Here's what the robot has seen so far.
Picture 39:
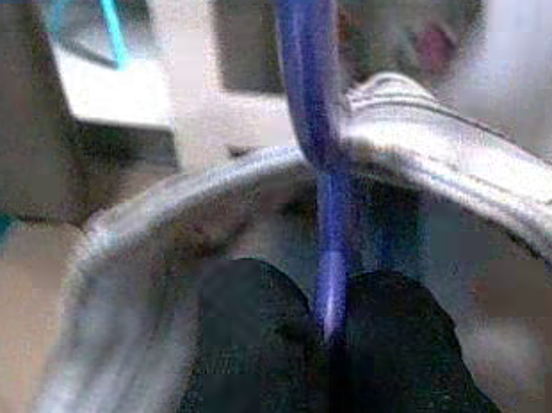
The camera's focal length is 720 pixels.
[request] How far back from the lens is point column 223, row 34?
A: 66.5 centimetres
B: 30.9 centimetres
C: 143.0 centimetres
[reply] A
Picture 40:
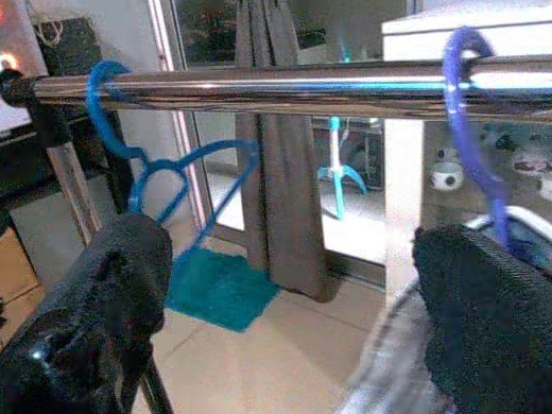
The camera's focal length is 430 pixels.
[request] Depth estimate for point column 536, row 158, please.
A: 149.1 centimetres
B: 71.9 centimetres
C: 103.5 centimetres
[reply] B
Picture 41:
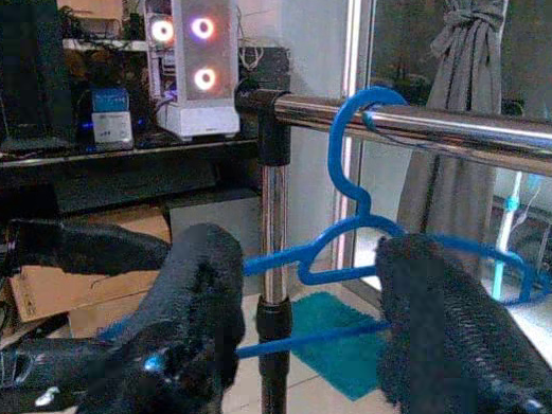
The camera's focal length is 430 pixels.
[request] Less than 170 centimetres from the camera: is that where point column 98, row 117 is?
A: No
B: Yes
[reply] B
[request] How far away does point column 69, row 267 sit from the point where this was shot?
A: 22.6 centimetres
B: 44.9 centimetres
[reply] A
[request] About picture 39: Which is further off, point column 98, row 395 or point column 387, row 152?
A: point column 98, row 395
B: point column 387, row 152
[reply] A
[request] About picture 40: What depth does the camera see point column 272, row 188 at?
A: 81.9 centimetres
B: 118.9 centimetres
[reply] B
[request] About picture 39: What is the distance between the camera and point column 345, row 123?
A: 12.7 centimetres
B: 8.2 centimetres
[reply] B
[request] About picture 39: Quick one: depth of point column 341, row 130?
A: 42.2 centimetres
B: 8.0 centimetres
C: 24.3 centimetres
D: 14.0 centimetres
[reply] B
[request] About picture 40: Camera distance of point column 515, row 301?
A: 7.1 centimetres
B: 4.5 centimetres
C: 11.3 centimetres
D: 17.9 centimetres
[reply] A
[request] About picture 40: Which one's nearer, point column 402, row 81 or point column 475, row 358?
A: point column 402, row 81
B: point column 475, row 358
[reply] B
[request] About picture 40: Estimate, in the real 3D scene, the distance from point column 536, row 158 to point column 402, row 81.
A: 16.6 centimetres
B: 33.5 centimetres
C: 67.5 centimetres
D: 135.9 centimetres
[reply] C
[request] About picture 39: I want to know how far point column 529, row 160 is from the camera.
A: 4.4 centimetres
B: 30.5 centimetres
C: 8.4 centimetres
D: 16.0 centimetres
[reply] C
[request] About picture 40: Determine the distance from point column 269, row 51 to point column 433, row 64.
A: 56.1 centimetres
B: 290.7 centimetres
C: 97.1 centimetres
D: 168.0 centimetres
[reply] C
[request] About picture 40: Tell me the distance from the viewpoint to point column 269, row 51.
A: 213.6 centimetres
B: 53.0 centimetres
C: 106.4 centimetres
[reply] C
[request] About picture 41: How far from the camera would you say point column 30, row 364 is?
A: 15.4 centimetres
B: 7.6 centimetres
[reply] A
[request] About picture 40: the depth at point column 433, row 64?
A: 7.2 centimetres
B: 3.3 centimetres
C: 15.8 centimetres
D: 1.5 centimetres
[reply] C
